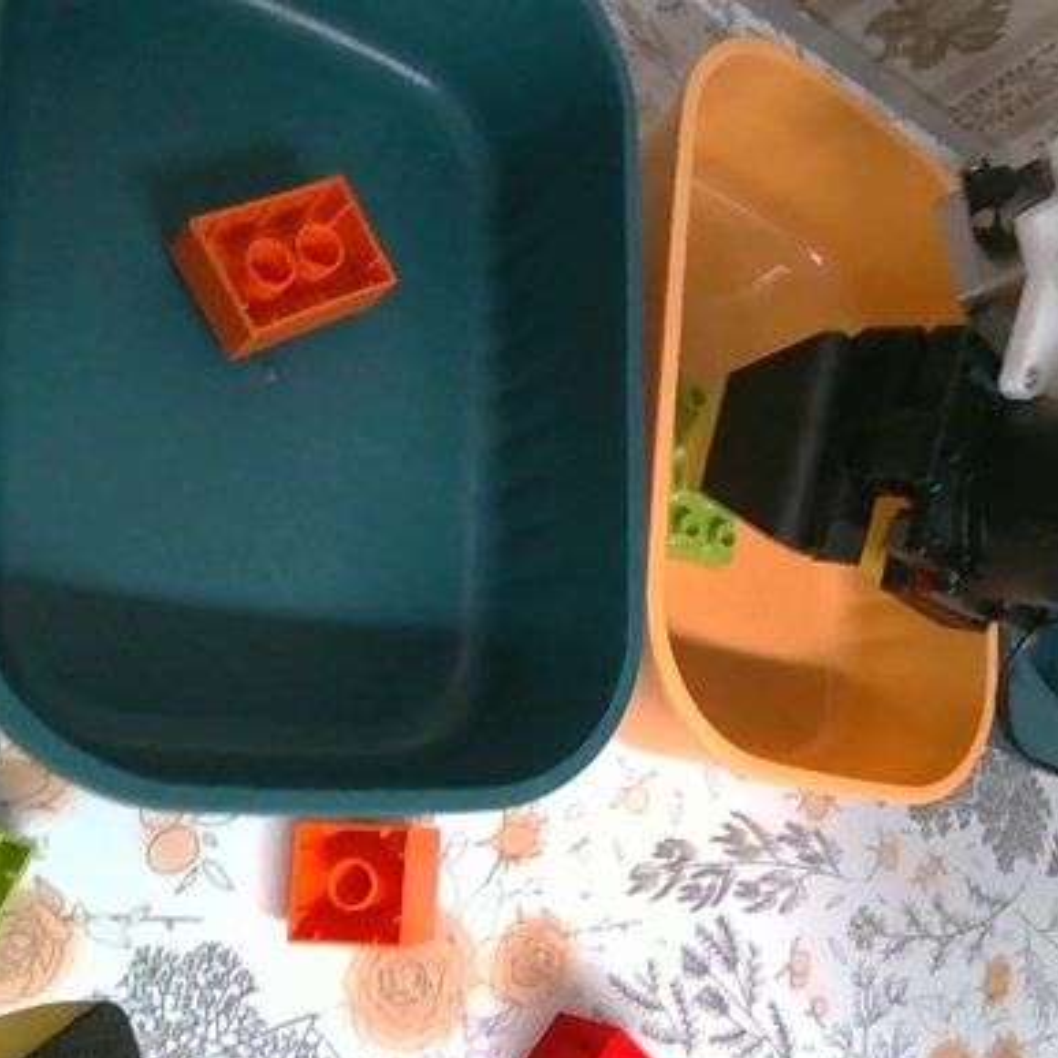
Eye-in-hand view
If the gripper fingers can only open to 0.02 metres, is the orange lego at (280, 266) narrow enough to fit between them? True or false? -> False.
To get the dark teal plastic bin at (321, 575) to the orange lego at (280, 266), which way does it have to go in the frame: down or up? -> Up.
